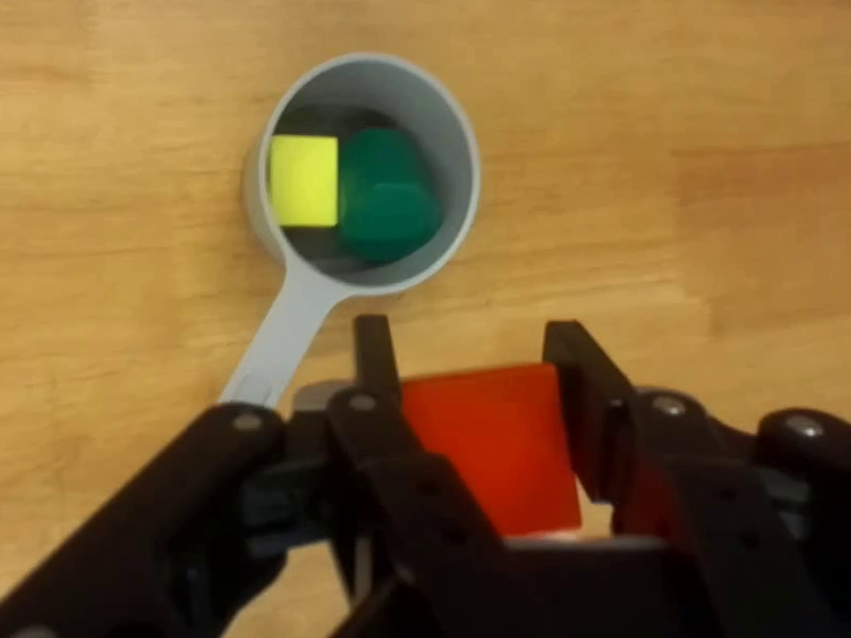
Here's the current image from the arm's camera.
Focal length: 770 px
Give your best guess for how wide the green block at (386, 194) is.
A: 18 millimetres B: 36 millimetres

B: 36 millimetres

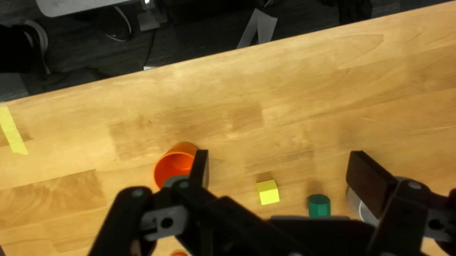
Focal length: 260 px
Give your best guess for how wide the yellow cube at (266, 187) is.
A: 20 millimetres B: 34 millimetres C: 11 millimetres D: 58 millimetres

B: 34 millimetres

